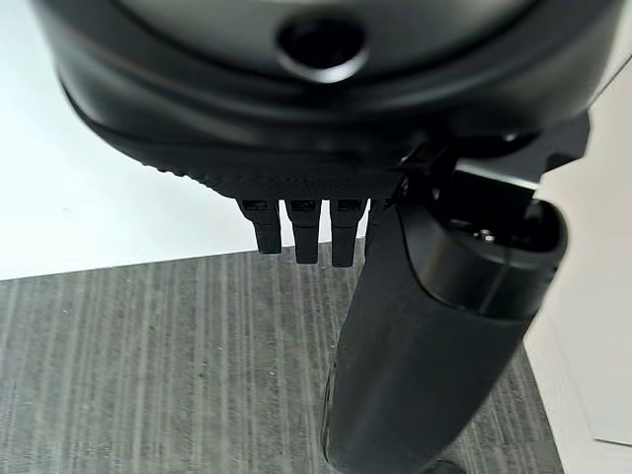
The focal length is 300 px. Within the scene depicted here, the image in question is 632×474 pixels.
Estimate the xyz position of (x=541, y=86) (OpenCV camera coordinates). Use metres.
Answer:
(0.034, -0.026, 0.047)

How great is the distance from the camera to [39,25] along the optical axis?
4.4 centimetres

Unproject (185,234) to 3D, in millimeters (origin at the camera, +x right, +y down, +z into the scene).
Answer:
(-265, -26, 549)

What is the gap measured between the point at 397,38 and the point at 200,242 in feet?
1.959

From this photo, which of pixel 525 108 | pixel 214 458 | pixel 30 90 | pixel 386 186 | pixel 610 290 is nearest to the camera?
pixel 525 108

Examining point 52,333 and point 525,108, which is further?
point 52,333

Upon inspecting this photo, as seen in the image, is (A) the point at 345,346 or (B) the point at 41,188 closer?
(A) the point at 345,346

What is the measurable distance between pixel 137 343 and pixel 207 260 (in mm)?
201

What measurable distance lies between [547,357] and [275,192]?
57.9 cm

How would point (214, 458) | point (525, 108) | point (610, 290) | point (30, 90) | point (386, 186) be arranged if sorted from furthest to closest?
point (214, 458) → point (610, 290) → point (30, 90) → point (386, 186) → point (525, 108)

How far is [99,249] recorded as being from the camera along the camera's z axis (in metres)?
0.560

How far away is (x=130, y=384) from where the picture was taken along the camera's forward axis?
0.549 m

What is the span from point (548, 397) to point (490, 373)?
58.1 cm

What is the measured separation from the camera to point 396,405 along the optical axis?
0.233 feet

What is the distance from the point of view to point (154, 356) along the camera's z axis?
56.4cm

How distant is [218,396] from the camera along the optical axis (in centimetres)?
53.9

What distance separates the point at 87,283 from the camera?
0.615 metres

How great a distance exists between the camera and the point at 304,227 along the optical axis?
0.141 metres

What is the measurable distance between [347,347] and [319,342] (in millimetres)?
512

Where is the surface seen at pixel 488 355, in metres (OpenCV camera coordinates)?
(0.032, 0.022, 0.060)

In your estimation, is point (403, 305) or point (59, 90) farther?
point (59, 90)

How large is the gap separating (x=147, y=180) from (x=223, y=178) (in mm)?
411

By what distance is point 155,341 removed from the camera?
57.4 cm
